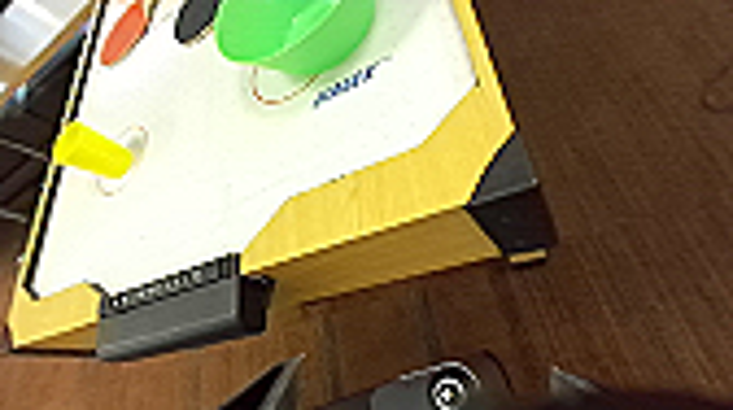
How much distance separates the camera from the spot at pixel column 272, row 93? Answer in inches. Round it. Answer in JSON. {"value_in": 18}
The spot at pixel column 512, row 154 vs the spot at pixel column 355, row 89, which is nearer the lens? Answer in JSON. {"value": "spot at pixel column 512, row 154"}
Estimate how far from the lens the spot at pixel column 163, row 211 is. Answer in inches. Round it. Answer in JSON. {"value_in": 20}
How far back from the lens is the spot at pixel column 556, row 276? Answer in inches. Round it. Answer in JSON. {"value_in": 37}
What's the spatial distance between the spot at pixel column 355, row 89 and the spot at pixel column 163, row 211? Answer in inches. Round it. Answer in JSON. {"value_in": 12}
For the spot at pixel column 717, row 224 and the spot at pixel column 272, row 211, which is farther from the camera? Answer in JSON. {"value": "spot at pixel column 717, row 224"}
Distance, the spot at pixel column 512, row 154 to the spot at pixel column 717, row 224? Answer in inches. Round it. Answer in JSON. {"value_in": 33}
